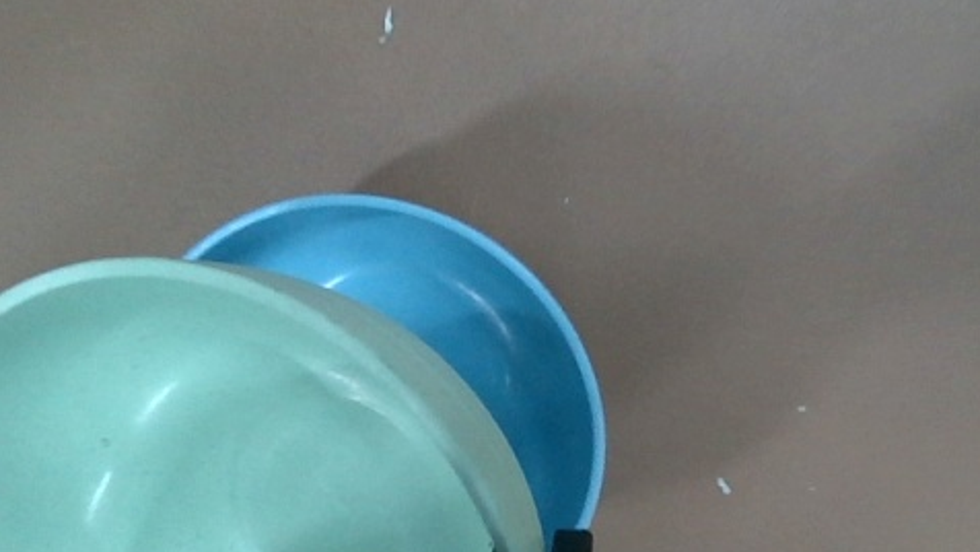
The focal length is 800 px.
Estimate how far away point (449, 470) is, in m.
0.196
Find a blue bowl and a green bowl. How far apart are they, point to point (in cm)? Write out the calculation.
Blue bowl: at (458, 330), depth ≈ 23.8 cm
Green bowl: at (202, 507), depth ≈ 19.4 cm
Offset in the image plane ≈ 6.9 cm
Depth offset = 23.8 - 19.4 = 4.4 cm
Distance = √(offset in the image plane² + depth offset²) = √(6.9² + 4.4²) = 8.2 cm
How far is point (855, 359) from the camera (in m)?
0.252
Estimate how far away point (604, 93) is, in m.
0.240
